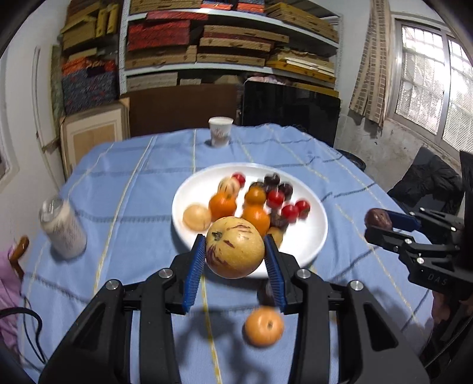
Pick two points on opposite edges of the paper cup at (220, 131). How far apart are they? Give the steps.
True size ≈ 5.9 cm
Endpoints: (210, 131), (230, 131)
Apparent size = 230 - 210 = 20 px
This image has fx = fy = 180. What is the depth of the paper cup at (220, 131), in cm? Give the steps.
Depth = focal length · true size / apparent size = 180 · 5.9 / 20 = 53.1 cm
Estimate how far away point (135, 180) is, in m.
0.38
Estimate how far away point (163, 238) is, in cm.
26.7
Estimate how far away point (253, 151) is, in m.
0.55
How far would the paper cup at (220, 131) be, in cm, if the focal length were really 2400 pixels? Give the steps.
Depth = focal length · true size / apparent size = 2400 · 5.9 / 20 = 708.0 cm
